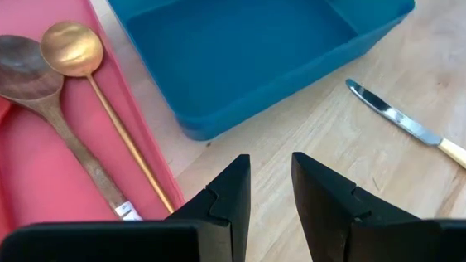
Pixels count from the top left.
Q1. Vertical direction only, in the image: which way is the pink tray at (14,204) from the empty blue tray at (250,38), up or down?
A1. Down

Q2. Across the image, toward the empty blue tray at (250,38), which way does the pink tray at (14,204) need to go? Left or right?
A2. Right

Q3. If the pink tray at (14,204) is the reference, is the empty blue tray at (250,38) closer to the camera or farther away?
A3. Farther

